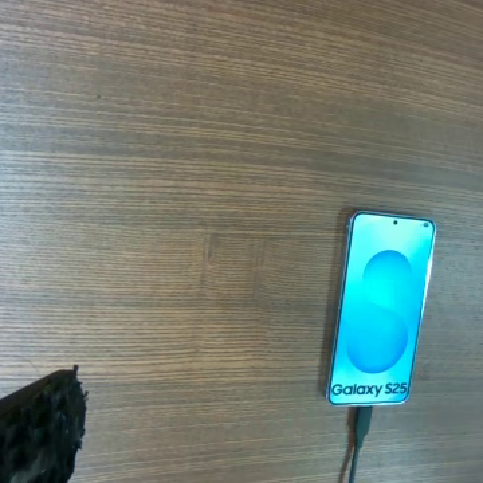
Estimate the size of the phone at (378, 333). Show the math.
Actual size ≈ 14.5 cm
Edge pixels: (369, 403), (394, 215)
Apparent size = √((394 - 369)² + (403 - 215)²) = 190 px
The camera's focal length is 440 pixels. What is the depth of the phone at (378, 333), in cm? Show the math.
Distance from the camera = focal length · actual size / apparent size = 440 · 14.5 / 190 = 33.6 cm
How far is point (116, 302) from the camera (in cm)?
27.5
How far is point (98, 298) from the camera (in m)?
0.27
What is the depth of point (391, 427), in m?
0.35
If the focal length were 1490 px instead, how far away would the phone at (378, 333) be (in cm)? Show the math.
Distance from the camera = focal length · actual size / apparent size = 1490 · 14.5 / 190 = 113.7 cm
